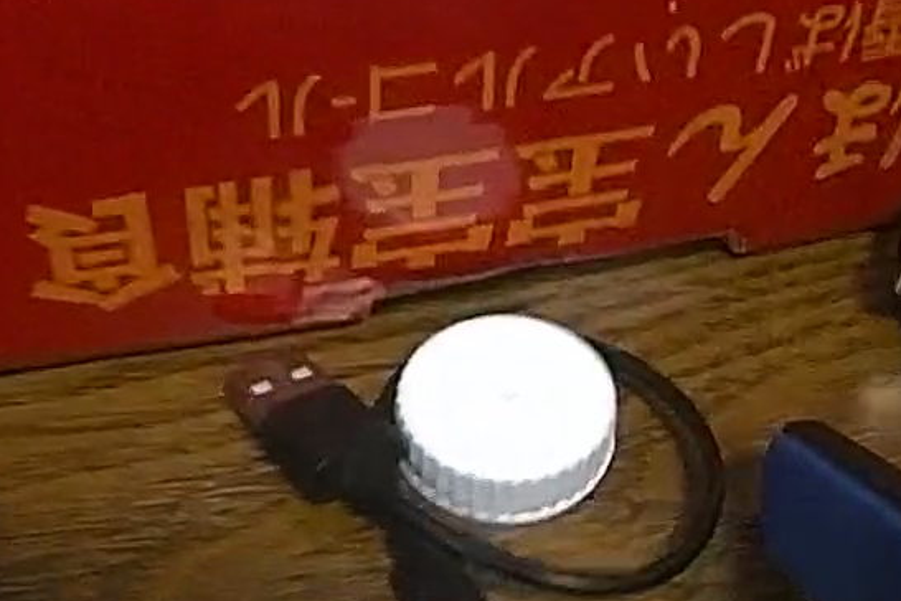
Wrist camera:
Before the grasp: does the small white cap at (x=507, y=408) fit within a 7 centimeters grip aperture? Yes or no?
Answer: yes
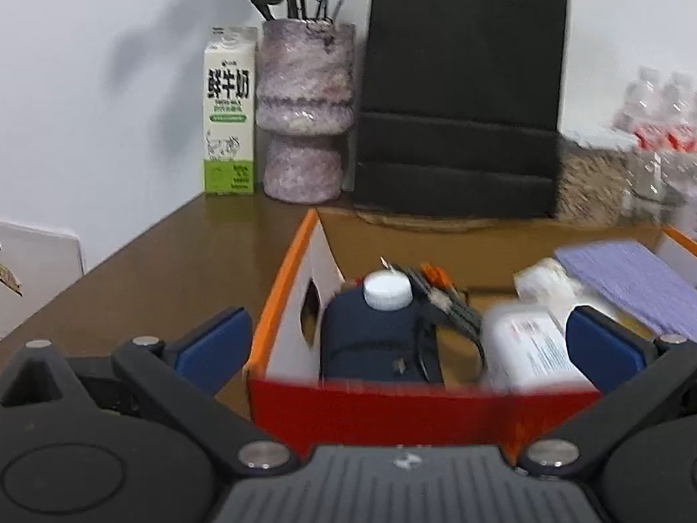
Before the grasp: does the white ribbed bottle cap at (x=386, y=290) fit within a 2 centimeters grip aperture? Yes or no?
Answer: no
